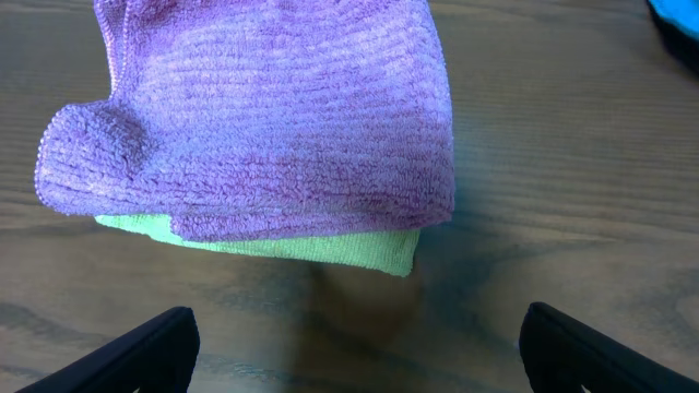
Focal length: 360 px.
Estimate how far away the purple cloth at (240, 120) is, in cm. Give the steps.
Physical span ≈ 15.6 cm
Endpoints: (52, 120), (451, 120)
Apparent span = 451 − 52 = 399 px
Depth = focal length × physical span / apparent span = 360 × 15.6 / 399 = 14.1 cm
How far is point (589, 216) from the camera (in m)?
0.205
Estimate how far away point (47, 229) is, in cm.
20.9
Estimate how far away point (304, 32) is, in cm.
18.4
